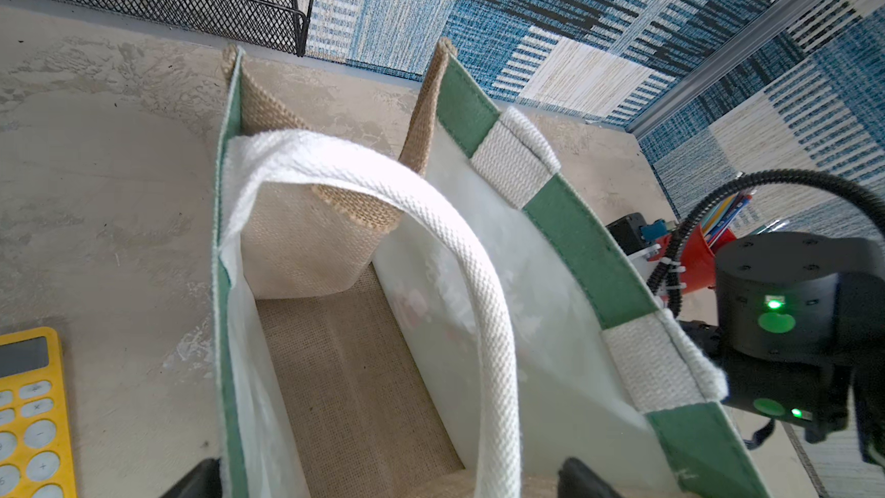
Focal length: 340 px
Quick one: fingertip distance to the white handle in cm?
Approximately 9 centimetres.
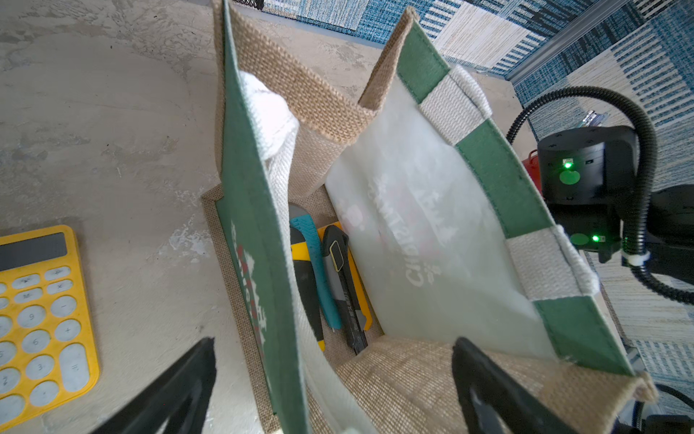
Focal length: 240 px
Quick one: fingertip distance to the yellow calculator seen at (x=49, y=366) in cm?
Approximately 26 centimetres.
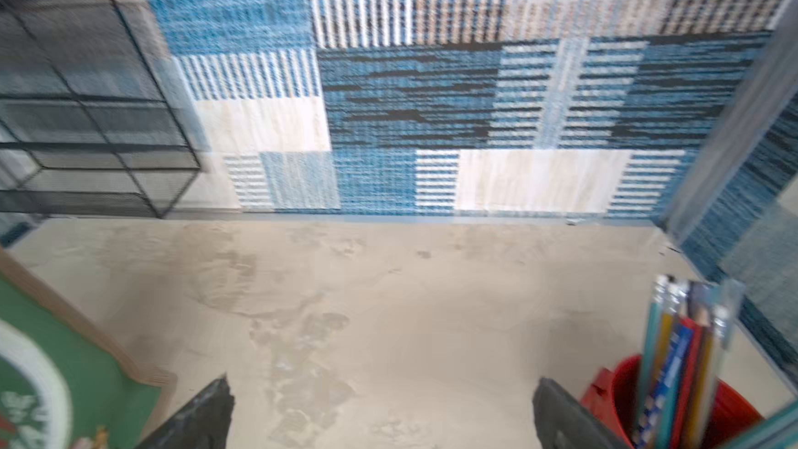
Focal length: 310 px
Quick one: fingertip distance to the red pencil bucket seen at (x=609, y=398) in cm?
Approximately 21 centimetres.
